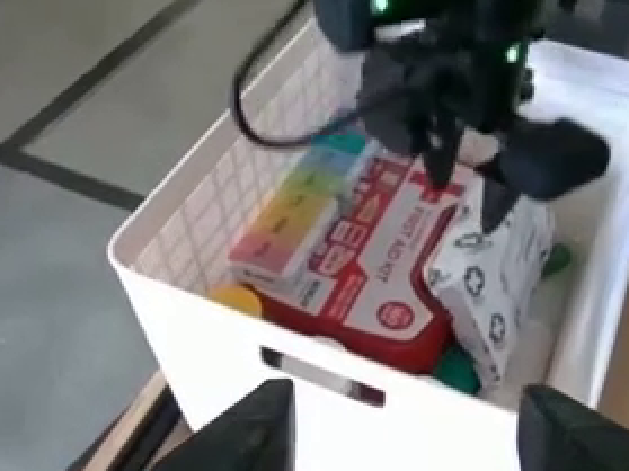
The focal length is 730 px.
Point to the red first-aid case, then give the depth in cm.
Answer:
(370, 255), 61.4 cm

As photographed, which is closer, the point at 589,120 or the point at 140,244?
the point at 140,244

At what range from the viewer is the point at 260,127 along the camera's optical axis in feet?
1.95

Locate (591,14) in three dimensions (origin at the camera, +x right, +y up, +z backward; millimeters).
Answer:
(987, 782, -2609)

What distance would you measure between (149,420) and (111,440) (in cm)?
3.4

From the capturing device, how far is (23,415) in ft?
5.07

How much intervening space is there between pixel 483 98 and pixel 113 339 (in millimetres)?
1405

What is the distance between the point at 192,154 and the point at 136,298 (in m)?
0.11

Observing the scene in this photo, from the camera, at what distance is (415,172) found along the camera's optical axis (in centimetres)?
69.2

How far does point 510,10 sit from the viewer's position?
1.345ft

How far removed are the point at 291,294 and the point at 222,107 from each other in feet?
6.01

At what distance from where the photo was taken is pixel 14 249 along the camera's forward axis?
6.221 ft

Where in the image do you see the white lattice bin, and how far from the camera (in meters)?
(370, 449), 0.464 meters

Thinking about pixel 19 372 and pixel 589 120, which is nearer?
pixel 589 120

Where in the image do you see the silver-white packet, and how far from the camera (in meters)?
[494,276], 0.563 meters

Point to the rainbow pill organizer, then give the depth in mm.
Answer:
(305, 201), 628 mm

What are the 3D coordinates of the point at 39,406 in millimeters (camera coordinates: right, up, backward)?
(-586, -367, -1562)

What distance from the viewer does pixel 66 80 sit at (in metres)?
2.44

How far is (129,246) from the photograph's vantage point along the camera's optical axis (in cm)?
45.5

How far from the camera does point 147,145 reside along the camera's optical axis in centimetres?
220.9
